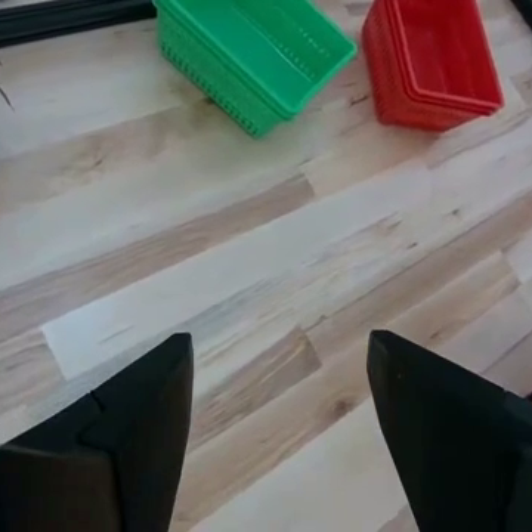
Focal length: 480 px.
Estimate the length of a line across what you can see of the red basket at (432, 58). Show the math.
True span ≈ 12.7 cm
Edge pixels: (369, 74), (489, 48)
Apparent span = √((489 − 369)² + (74 − 48)²) = 123 px
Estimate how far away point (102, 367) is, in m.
0.349
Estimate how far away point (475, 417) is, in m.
0.065
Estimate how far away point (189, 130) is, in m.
0.432
